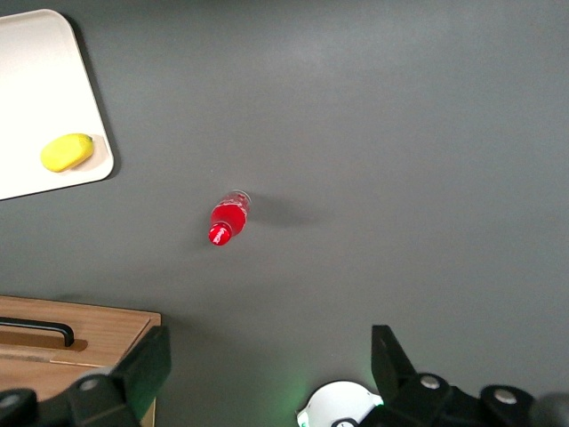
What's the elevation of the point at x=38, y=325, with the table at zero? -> Its height is 0.123 metres.
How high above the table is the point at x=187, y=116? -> It's 0.000 metres up.
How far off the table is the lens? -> The camera is at 0.599 metres.
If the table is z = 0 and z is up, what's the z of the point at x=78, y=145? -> It's 0.037 metres up.
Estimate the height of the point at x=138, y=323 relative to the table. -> It's 0.050 metres up.
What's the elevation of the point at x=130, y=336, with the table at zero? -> It's 0.094 metres up.
